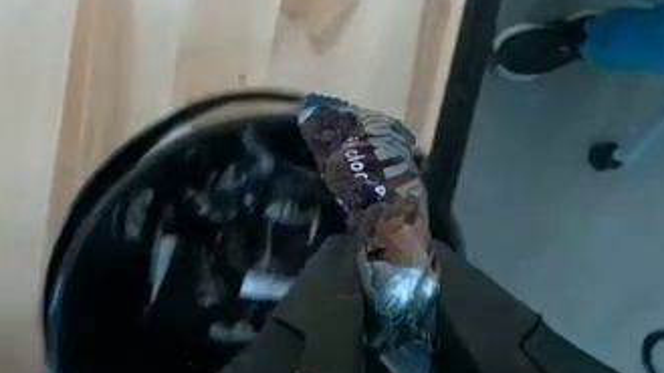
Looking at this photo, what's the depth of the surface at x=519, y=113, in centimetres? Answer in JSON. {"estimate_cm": 131.7}
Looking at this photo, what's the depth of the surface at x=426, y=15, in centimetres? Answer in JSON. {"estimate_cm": 33.3}
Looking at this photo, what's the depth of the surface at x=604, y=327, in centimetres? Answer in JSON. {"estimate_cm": 156.0}
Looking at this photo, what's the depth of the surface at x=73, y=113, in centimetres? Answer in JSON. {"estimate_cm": 29.4}
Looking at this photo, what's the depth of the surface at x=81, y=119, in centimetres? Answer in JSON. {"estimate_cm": 29.5}
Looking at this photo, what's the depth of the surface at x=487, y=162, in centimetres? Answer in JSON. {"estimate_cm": 132.4}
